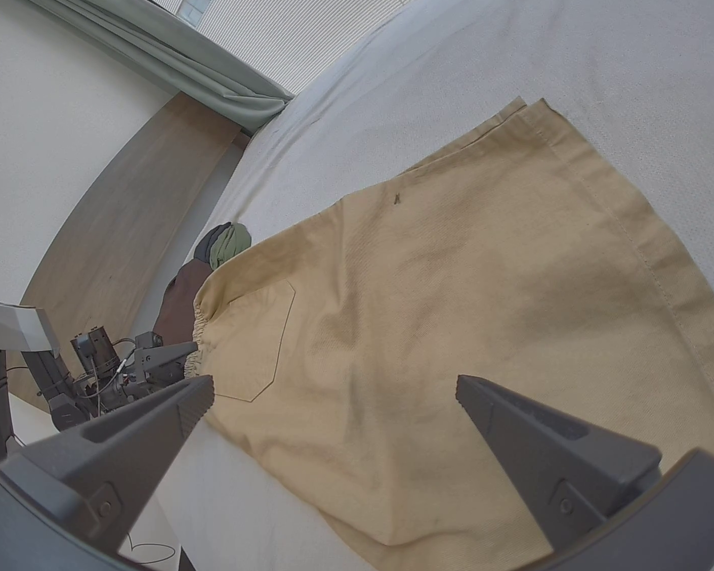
[request] Pixel (396, 364) is further than pixel (430, 478) by how much? (Unit: m)
[reply] 0.047 m.
[request] camera to pixel (193, 168) distance pls
(Unit: m)
[reply] The depth is 0.944 m.
[request] Tell which is farther away: pixel (422, 20) or pixel (212, 126).
[reply] Pixel (212, 126) is deeper.
[request] How far is it from pixel (430, 478) over to pixel (396, 364)? (Unit: m)
[reply] Close to 0.065 m.
[request] Distance of pixel (456, 336) from the lens? (Unit: m)
[reply] 0.146 m, roughly.
[request] Depth reading at pixel (231, 165)? (Unit: m)
[reply] About 1.093 m from the camera.
[request] Pixel (456, 336) to pixel (231, 165), how far? (Unit: m)
[reply] They're about 1.304 m apart.
